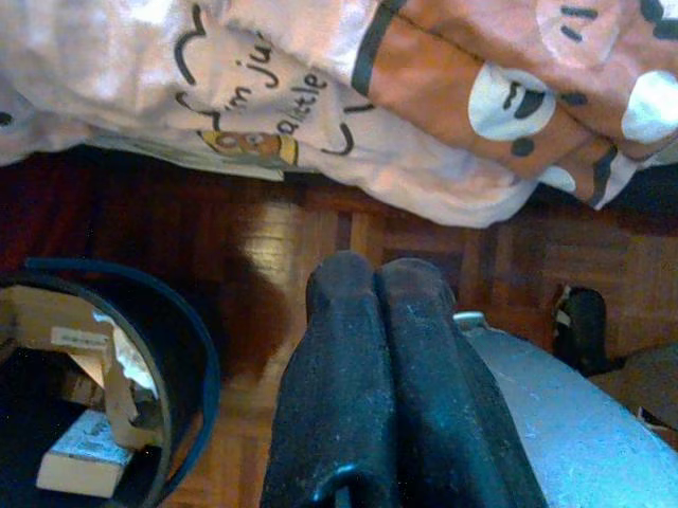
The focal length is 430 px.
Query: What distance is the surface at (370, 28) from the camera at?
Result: 22 cm.
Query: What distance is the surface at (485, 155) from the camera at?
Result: 25 cm.
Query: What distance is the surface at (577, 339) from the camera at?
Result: 62 cm.
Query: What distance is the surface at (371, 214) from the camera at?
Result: 65 cm.
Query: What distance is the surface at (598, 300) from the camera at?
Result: 62 cm.
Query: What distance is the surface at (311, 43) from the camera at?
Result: 22 cm.
